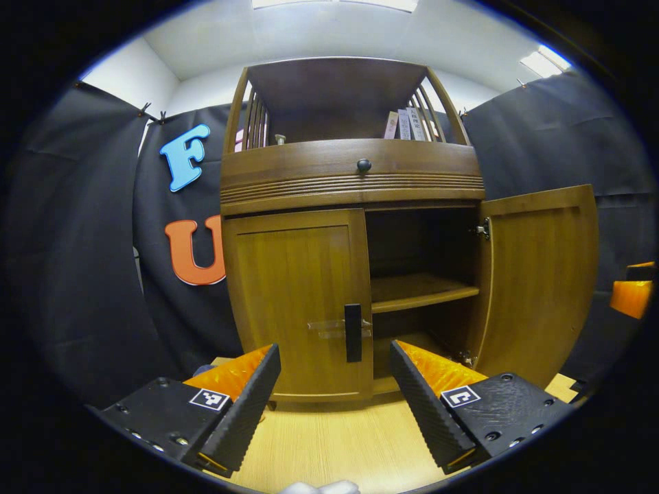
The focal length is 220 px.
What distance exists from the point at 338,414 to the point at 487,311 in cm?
46.3

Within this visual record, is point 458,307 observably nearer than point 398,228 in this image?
Yes

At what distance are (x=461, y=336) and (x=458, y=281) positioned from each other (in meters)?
0.172

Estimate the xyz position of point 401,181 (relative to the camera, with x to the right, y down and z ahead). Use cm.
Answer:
(13.0, -13.7, 37.2)

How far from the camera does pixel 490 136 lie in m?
0.776

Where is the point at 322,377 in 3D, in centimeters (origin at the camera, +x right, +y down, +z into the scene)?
(-1.9, 32.6, 40.5)

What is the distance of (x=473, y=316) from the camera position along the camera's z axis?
411 mm

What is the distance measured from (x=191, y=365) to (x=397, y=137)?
1.330 metres

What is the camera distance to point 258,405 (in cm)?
8.3

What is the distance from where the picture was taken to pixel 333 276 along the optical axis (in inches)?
15.13

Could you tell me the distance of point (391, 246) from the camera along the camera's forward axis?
0.703 m

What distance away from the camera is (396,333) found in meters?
0.738

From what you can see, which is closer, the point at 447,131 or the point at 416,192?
the point at 416,192

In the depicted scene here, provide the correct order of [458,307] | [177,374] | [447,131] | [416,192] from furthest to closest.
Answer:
1. [447,131]
2. [177,374]
3. [458,307]
4. [416,192]

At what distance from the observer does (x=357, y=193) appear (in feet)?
1.216

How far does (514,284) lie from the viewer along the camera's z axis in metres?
0.295

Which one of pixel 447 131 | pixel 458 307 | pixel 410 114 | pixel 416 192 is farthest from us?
pixel 447 131

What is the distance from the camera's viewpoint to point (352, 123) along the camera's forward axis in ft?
2.368

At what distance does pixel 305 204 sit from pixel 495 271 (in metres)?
0.399

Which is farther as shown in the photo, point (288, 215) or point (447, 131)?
point (447, 131)

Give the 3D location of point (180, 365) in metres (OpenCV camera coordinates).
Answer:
(-0.705, 0.618, 0.703)

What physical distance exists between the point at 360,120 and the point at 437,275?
27.58 inches

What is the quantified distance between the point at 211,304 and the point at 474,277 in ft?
2.927
